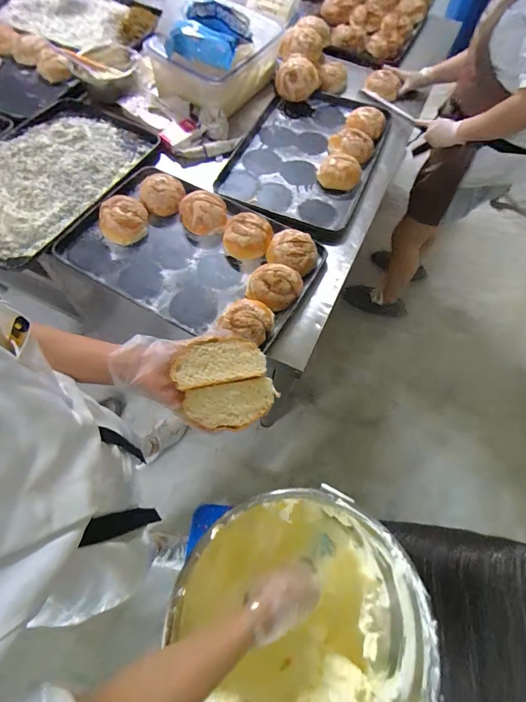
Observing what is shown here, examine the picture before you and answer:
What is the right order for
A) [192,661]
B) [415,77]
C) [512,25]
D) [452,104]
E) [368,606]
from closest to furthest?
[192,661] → [368,606] → [512,25] → [452,104] → [415,77]

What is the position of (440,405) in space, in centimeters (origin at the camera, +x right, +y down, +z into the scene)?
(71.0, 21.5, 145.0)

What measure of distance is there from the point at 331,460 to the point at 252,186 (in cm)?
101.8

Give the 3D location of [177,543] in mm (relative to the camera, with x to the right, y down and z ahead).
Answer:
(-288, 645, 1213)

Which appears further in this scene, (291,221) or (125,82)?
(125,82)

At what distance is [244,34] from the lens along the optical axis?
99.1cm

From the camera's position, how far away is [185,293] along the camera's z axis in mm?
861

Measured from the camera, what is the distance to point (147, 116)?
1041mm

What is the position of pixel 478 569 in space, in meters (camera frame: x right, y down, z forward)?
(0.328, 0.332, 0.559)

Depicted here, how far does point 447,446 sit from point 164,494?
1.063 m

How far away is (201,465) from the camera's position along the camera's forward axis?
4.590 feet

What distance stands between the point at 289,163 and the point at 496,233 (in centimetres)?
140.7

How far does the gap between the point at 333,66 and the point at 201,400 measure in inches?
50.22

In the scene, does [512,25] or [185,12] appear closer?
[512,25]

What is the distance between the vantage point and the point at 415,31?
4.618ft

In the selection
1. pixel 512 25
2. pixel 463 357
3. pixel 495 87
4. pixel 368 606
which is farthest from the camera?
pixel 463 357

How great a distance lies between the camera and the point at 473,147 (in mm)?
1053

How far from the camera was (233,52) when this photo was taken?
0.973m

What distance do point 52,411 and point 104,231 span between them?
68.2 centimetres

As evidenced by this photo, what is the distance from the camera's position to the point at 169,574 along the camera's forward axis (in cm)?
123.7

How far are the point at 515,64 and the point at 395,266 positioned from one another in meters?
0.835

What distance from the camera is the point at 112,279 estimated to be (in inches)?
33.44

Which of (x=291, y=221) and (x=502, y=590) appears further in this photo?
(x=291, y=221)
